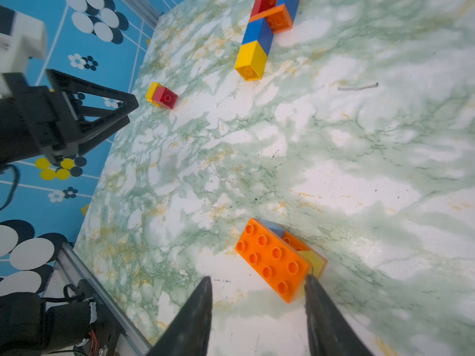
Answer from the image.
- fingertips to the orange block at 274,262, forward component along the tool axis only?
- Approx. 5.2 cm.
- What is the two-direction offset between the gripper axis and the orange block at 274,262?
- You'd move 1.2 cm right and 4.3 cm down.
